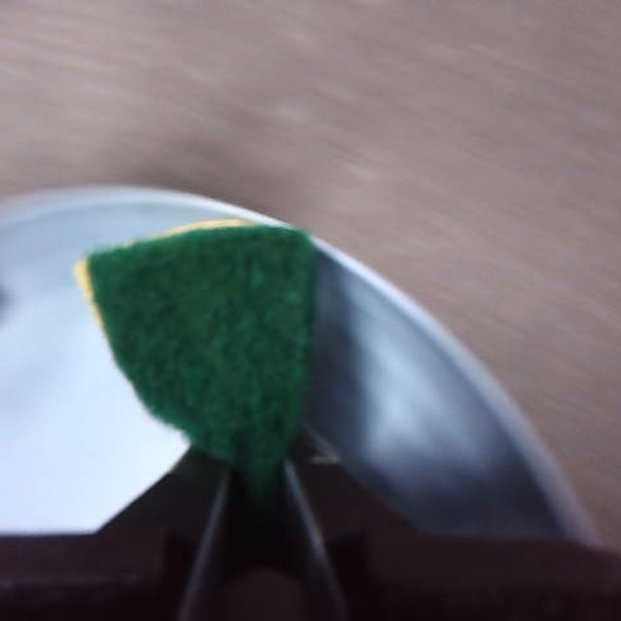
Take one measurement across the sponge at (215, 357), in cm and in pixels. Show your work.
Actual size ≈ 3.7 cm
Opposite edges: (113, 353), (306, 362)
Apparent size = √((306 − 113)² + (362 − 353)²) = 193 px
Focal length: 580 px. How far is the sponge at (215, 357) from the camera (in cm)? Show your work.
Depth = focal length × actual size / apparent size = 580 × 3.7 / 193 = 11.1 cm
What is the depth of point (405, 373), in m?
0.191
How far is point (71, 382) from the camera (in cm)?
21.7
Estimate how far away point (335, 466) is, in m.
0.102
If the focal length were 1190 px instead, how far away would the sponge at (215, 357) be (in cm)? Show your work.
Depth = focal length × actual size / apparent size = 1190 × 3.7 / 193 = 22.8 cm
